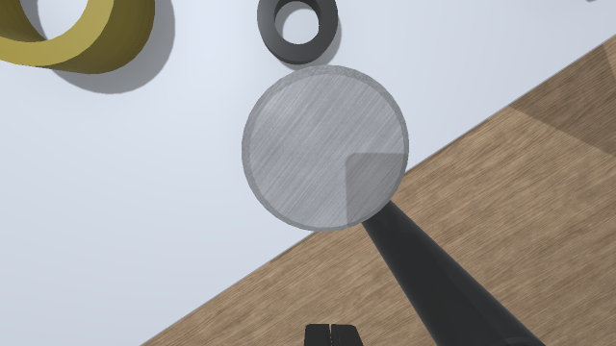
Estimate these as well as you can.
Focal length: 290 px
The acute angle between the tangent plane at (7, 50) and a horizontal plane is 0°.
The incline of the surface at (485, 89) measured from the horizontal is 0°.
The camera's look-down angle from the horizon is 76°.
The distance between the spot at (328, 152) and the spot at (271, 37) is 11 cm.
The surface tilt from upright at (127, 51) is 0°.
